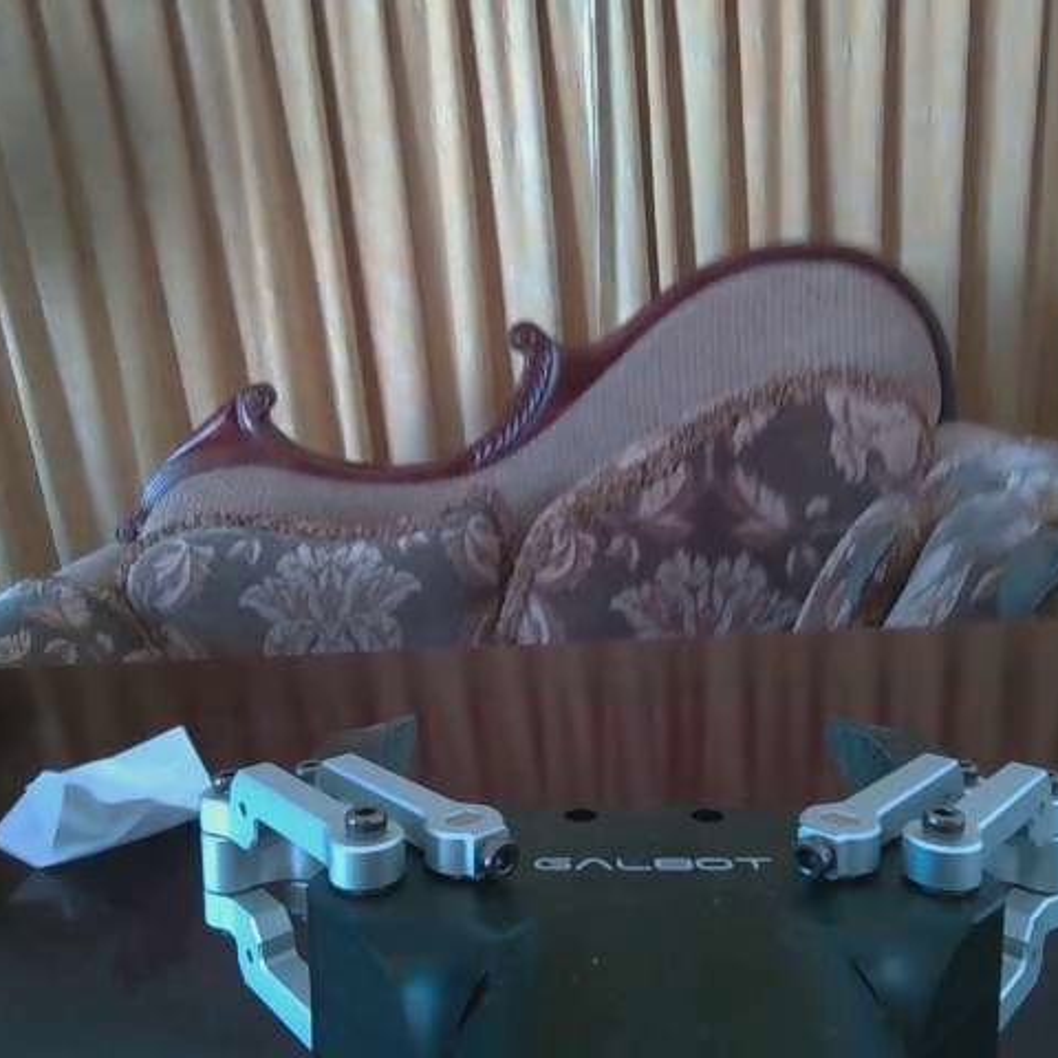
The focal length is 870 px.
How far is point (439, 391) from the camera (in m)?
2.254
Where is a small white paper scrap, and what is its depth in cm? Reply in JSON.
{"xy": [98, 790], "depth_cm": 38.2}
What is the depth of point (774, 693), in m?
0.481
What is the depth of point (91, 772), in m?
0.388
